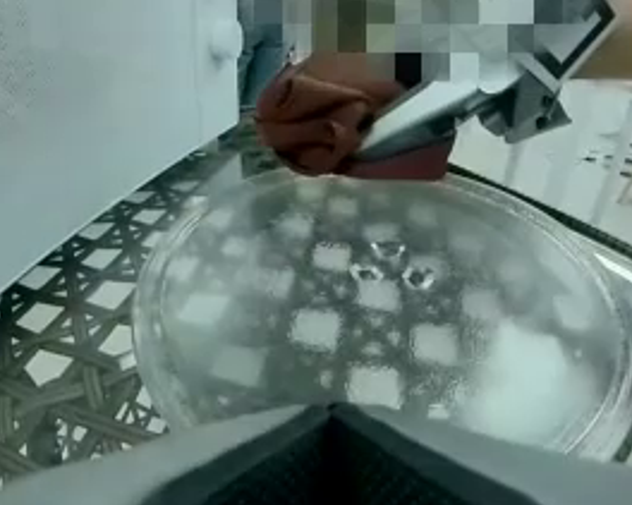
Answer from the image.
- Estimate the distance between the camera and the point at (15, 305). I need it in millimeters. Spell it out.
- One hundred seventy-four millimetres.
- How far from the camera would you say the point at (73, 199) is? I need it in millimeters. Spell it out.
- One hundred eighty millimetres.
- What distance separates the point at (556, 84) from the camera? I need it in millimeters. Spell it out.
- One hundred seventy-seven millimetres.
